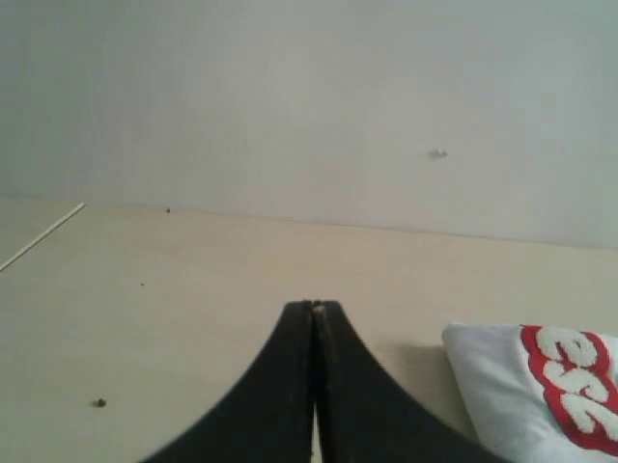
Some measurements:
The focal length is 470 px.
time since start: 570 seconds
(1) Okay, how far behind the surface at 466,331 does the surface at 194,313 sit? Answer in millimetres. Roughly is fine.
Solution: 68 mm
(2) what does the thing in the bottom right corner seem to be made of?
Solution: fabric, by the look of it
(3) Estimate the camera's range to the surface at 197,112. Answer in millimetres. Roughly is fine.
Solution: 649 mm
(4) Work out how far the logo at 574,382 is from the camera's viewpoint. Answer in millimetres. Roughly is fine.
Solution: 360 mm
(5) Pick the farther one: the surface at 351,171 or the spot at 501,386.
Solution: The surface at 351,171
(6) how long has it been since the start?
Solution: 570 seconds
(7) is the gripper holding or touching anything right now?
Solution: no, it doesn't seem to be holding anything.
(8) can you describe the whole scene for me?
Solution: a dark gripper points out over a mostly bare, light tan surface with a plain pale wall behind it. a folded white item with red and white lettering sits at the lower right, partly cut off by the edge of the photo. there are a few small dark specks on the surface and a thin pale strip over on the left.
